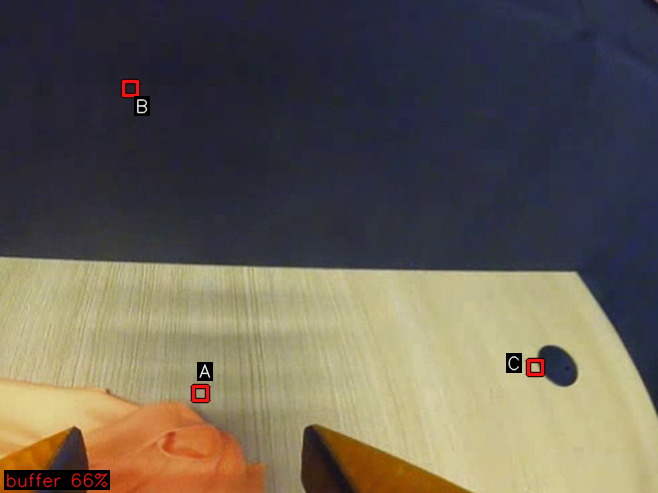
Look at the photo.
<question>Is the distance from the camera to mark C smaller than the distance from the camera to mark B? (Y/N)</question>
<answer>N</answer>
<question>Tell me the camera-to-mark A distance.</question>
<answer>That's 269 millimetres.</answer>
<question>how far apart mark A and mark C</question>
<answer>Just about 301 millimetres.</answer>
